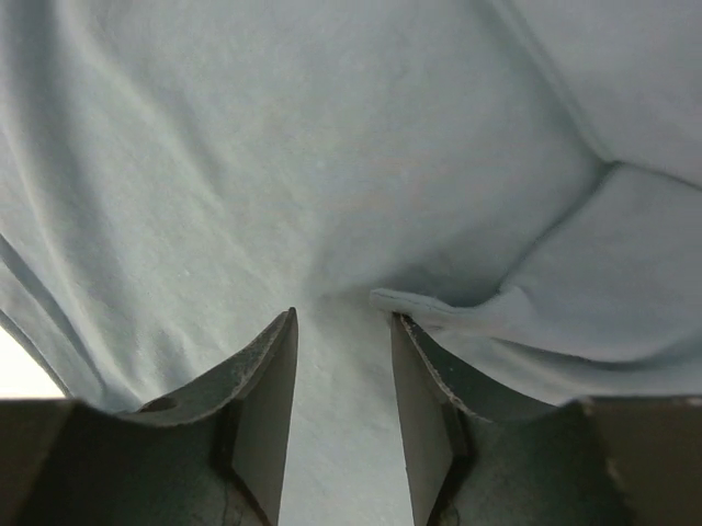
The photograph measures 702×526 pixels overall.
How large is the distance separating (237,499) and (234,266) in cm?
10.4

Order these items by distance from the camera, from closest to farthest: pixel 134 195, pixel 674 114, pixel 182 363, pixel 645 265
pixel 674 114 < pixel 645 265 < pixel 134 195 < pixel 182 363

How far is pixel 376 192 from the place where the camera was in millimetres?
144

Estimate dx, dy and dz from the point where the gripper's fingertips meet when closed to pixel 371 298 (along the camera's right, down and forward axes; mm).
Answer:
(10, -8, 7)

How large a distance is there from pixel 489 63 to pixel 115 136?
12.9 centimetres

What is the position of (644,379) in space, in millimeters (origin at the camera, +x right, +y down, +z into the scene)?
(100, 39, 143)

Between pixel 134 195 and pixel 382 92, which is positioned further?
pixel 134 195

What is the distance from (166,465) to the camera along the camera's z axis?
0.05 metres

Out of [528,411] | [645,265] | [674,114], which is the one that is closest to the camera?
[528,411]

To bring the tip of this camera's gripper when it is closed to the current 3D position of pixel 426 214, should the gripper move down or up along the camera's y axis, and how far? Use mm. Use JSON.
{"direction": "up", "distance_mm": 37}

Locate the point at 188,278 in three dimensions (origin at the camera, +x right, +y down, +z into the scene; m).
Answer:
(-0.064, 0.006, 0.170)

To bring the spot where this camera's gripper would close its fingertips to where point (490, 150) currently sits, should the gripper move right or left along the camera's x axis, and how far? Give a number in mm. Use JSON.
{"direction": "right", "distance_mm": 46}

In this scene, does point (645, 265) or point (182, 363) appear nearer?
point (645, 265)

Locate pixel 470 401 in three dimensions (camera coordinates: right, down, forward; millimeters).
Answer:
(21, 24, 75)

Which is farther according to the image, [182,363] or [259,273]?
[182,363]

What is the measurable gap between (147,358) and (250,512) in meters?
0.13

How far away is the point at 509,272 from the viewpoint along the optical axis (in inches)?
5.76

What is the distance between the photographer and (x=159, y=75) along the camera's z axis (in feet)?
0.47

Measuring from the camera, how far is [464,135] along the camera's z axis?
0.13 m

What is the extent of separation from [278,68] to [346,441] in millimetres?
151

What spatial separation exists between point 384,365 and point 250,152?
0.09 metres

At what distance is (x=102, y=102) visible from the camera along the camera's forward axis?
149 millimetres

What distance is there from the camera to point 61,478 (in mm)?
34

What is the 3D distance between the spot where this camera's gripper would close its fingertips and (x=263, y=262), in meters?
0.04

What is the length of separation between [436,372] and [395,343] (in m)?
0.05

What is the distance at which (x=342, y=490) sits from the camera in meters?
0.20

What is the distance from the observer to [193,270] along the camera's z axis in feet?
0.55
